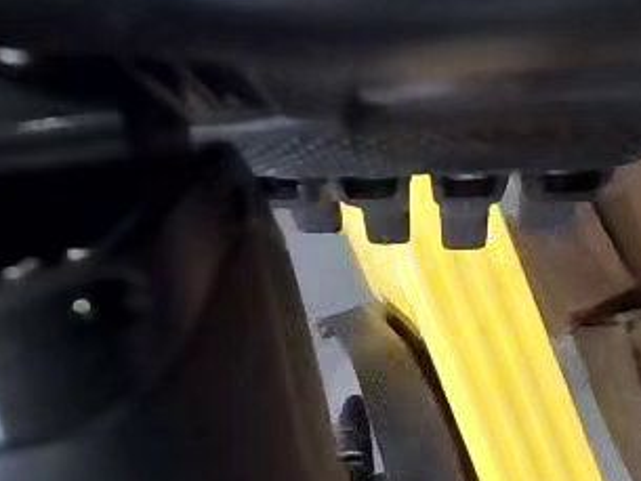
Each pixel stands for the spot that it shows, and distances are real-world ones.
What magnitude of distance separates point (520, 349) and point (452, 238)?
132 mm

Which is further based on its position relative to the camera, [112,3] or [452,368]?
[452,368]

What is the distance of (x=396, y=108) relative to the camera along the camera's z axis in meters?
0.067

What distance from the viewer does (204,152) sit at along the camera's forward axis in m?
0.068

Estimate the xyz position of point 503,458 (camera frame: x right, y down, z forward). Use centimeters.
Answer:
(7.8, 9.3, 25.8)

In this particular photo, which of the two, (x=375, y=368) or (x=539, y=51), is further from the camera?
(x=375, y=368)

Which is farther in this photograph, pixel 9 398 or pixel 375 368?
pixel 375 368

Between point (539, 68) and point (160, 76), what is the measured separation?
3.5cm

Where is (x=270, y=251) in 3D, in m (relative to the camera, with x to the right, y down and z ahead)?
(-0.006, 0.001, 0.073)

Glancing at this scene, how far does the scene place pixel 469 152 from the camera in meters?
0.081

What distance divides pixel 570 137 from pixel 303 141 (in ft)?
0.105

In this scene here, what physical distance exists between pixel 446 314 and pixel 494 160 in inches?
6.98

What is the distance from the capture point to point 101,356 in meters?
0.052

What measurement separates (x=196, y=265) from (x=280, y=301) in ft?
0.049

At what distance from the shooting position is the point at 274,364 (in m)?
0.067

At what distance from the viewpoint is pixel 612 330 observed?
1.527ft

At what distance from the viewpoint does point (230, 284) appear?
6.3cm

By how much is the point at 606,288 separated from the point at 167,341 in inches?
19.58

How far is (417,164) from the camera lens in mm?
88

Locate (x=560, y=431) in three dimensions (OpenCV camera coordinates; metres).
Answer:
(0.102, 0.081, 0.257)

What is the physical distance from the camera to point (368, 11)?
54 mm
